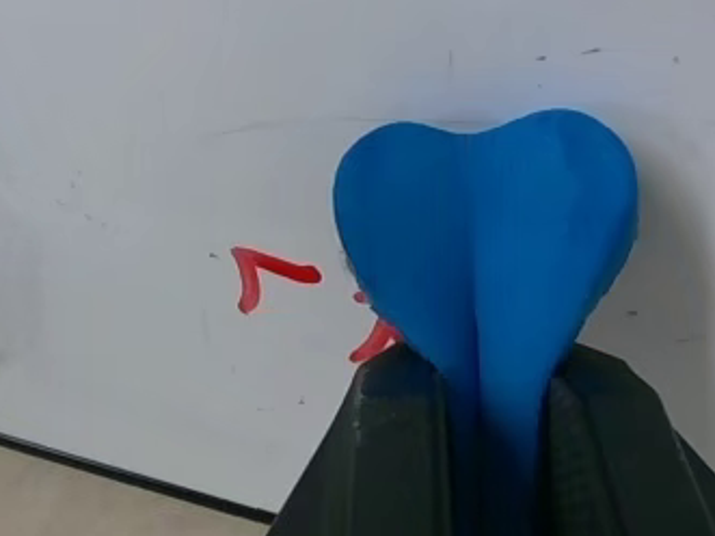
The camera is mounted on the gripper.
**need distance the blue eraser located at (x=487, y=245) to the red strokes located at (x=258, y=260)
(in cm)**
The 3D distance between the blue eraser located at (x=487, y=245) and the red strokes located at (x=258, y=260) comes to 5 cm.

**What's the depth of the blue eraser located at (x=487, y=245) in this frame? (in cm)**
In this image, the depth of the blue eraser located at (x=487, y=245) is roughly 9 cm.

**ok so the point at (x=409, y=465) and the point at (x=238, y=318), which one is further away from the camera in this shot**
Of the point at (x=409, y=465) and the point at (x=238, y=318), the one farther from the camera is the point at (x=238, y=318).

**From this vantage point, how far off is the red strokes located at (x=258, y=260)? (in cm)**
The distance from the camera to the red strokes located at (x=258, y=260) is 13 cm.

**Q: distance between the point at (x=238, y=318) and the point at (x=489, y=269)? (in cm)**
The direct distance between the point at (x=238, y=318) and the point at (x=489, y=269) works out to 7 cm.

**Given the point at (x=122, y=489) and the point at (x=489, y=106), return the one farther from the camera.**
Depth comparison of the point at (x=122, y=489) and the point at (x=489, y=106): the farther is the point at (x=122, y=489).

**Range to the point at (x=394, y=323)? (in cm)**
The image puts the point at (x=394, y=323) at a depth of 9 cm.

